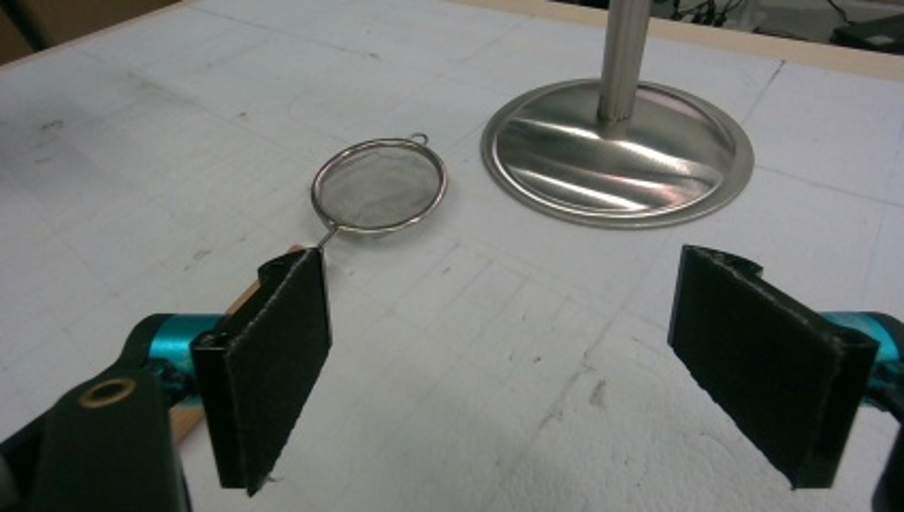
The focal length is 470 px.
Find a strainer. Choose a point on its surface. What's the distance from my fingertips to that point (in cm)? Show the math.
Where the fingertips would meet: pixel (488, 282), depth ≈ 11.2 cm
Strainer: pixel (378, 186), depth ≈ 26.2 cm
Forward = object depth − fingertip depth = 26.2 − 11.2 = 15.0 cm
Right of the fingertips ≈ -5.0 cm
Down from the fingertips ≈ -4.5 cm
Total distance = √(forward² + right² + down²) = √(15.0² + (-5.0)² + (-4.5)²) = 16.4 cm
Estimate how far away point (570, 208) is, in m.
0.227
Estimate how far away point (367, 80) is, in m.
0.357
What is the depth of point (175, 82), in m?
0.391
